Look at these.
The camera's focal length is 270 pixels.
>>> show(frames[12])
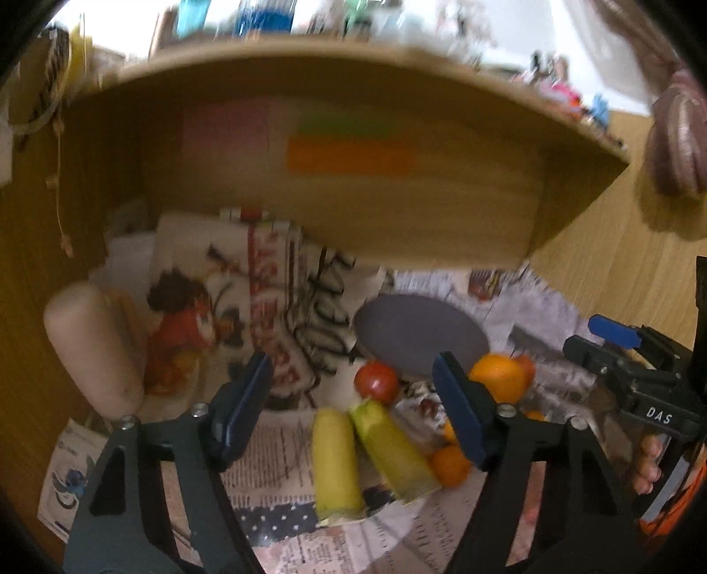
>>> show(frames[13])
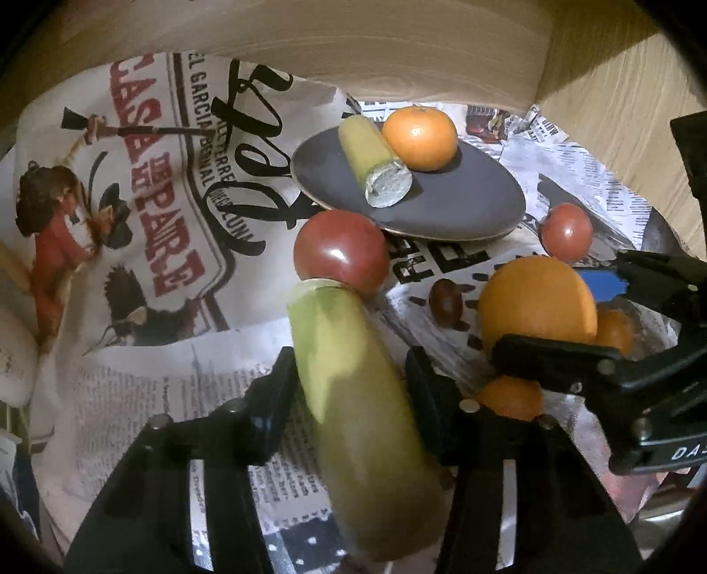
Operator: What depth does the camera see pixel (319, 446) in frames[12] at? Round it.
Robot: Approximately 19 centimeters.
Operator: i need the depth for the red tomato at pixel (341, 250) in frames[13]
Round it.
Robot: Maybe 12 centimeters.
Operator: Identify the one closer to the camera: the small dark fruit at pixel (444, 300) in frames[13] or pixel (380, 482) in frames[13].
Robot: pixel (380, 482) in frames[13]
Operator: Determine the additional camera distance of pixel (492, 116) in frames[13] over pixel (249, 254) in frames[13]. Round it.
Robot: Roughly 17 centimeters farther from the camera.
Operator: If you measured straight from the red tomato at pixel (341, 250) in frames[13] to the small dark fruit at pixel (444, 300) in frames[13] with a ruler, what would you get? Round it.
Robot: roughly 6 centimeters
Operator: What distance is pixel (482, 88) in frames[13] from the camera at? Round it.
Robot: Somewhere near 30 centimeters.
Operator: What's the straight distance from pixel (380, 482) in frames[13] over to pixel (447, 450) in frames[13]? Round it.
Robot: Around 2 centimeters, point to point.
